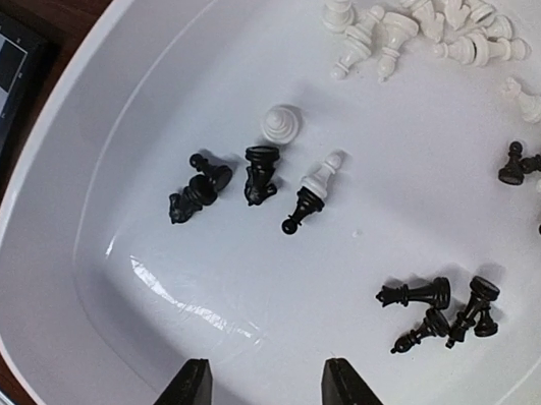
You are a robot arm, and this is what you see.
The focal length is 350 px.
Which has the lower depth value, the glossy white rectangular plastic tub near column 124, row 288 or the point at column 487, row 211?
the point at column 487, row 211
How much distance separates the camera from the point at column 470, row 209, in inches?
6.8 inches
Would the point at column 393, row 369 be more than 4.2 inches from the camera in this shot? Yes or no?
yes
